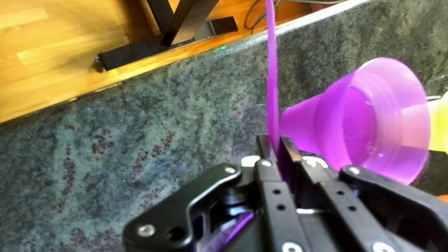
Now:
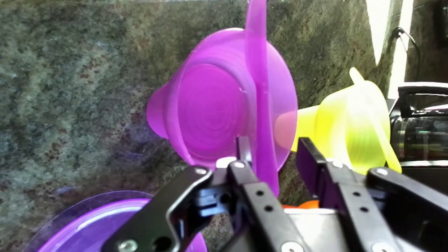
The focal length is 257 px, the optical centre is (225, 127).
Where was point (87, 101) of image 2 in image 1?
[238, 127]
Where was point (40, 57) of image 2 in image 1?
[207, 101]
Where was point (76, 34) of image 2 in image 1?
[226, 78]
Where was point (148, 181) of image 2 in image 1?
hidden
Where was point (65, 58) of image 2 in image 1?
[222, 98]
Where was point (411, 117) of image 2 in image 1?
out of view
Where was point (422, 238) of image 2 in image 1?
on the gripper
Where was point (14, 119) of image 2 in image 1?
[198, 148]
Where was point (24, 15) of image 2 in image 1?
[195, 73]
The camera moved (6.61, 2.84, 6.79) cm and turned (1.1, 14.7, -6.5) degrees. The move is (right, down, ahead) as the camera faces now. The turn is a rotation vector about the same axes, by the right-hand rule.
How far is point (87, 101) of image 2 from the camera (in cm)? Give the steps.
In image 1: (238, 127)
Lens distortion: small
Without the rotation = (238, 127) rotated by (-1.1, -14.7, 6.5) degrees = (171, 130)
Parallax in x = 171 - 87 = 84 px
Pixels from centre = 171 - 225 = -54 px
Depth = (focal length * move right - pixels from centre * move ahead) / parallax = (257 * 6.61 - (-54) * 6.79) / 84 = (1698.77 - (-366.66)) / 84 = 2065.43 / 84 = 24.6 cm
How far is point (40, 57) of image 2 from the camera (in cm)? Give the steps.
In image 1: (207, 101)
Lens distortion: small
Without the rotation = (207, 101) rotated by (-1.1, -14.7, 6.5) degrees = (141, 99)
Parallax in x = 141 - 40 = 101 px
Pixels from centre = 141 - 225 = -84 px
Depth = (focal length * move right - pixels from centre * move ahead) / parallax = (257 * 6.61 - (-84) * 6.79) / 101 = (1698.77 - (-570.36)) / 101 = 2269.13 / 101 = 22.5 cm
